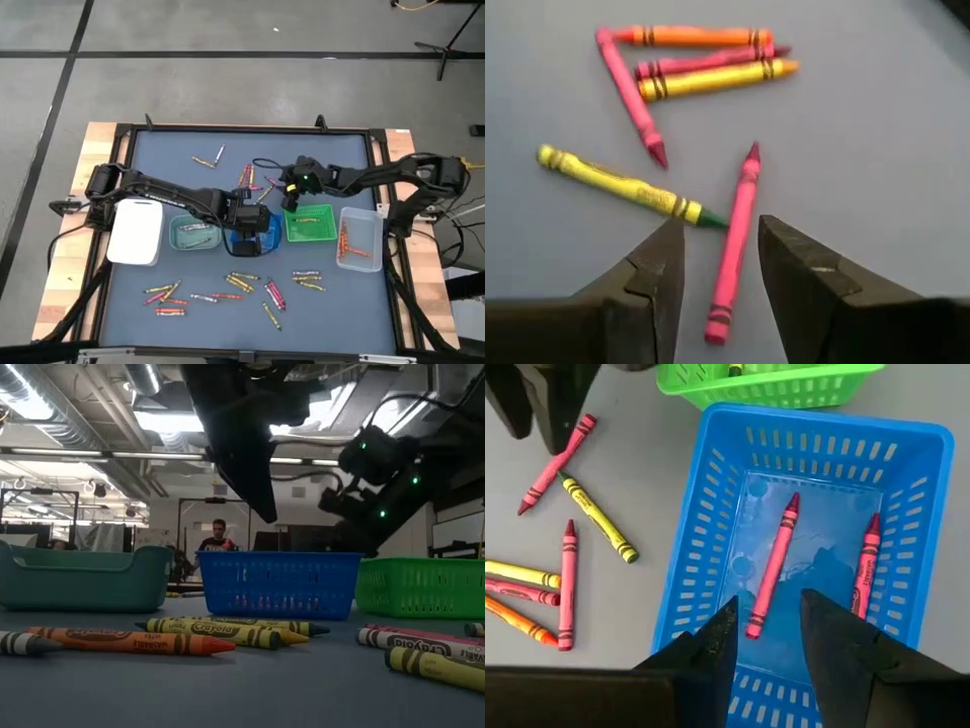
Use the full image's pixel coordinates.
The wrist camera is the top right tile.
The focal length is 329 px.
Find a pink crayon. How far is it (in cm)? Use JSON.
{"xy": [733, 244], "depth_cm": 13.8}
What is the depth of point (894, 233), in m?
0.151
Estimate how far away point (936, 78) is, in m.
0.196
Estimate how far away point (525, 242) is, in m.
0.137
